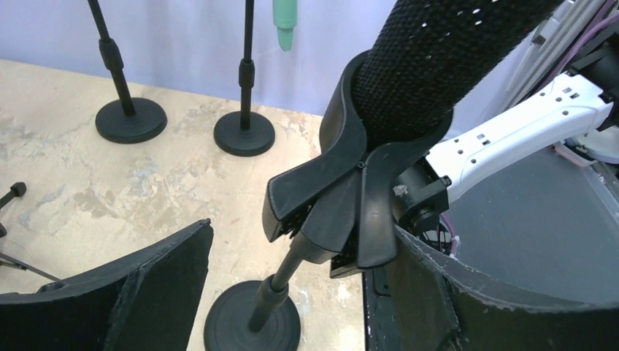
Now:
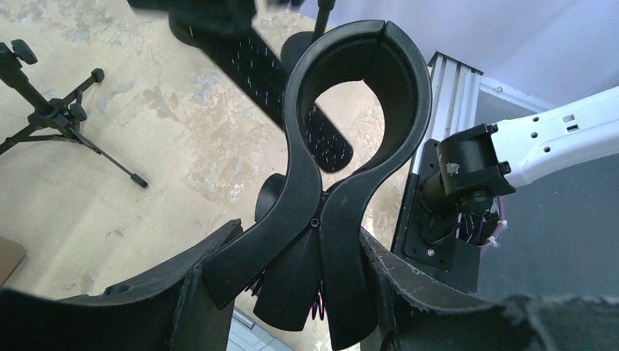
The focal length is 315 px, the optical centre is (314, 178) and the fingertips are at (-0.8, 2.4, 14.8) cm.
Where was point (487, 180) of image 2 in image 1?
[434, 193]
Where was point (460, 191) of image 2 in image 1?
[411, 211]
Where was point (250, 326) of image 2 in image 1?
out of view
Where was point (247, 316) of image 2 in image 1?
out of view
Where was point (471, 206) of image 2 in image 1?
[422, 225]
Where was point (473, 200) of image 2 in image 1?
[421, 218]
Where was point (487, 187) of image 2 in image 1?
[432, 202]
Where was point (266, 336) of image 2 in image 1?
out of view
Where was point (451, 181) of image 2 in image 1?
[402, 204]
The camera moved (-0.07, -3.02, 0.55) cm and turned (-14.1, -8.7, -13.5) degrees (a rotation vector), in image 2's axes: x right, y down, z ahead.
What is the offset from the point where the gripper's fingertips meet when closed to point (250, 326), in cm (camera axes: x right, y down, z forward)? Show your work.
Same point in image 1: out of view, so can't triangulate
Depth by eye ≈ 32.0 cm
Right of the camera ≈ -6.6 cm
Down from the camera ≈ 15.2 cm
Offset = (right, down, depth) − fingertips = (-6.6, 15.2, 32.0) − (-0.8, 2.4, 14.8) = (-5.8, 12.8, 17.2) cm
Would the fingertips close on that exact spot? no
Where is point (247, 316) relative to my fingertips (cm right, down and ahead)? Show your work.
Same point in image 1: out of view, so can't triangulate
Depth by eye ≈ 33.4 cm
Right of the camera = (x − centre x) × depth / focal length = (247 − 314) × 33.4 / 315 = -7.1 cm
Down from the camera = (y − centre y) × depth / focal length = (316 − 178) × 33.4 / 315 = 14.6 cm
Offset = (right, down, depth) − fingertips = (-7.1, 14.6, 33.4) − (-0.8, 2.4, 14.8) = (-6.3, 12.2, 18.6) cm
Would the fingertips close on that exact spot? no
